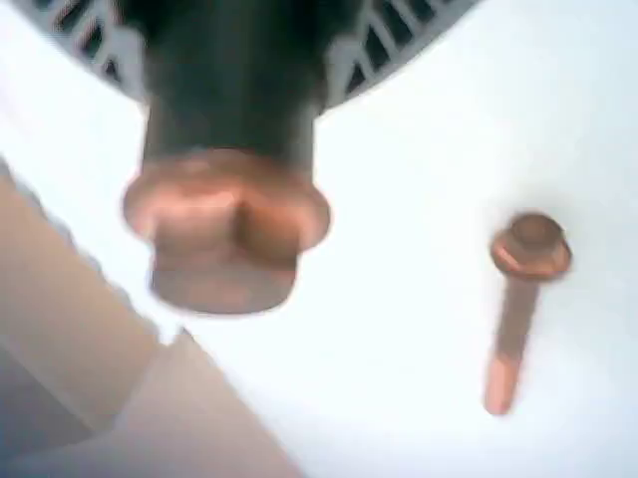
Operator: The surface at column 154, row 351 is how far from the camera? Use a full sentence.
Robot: Relative to the camera, the surface at column 154, row 351 sits at a depth of 22.9 cm.
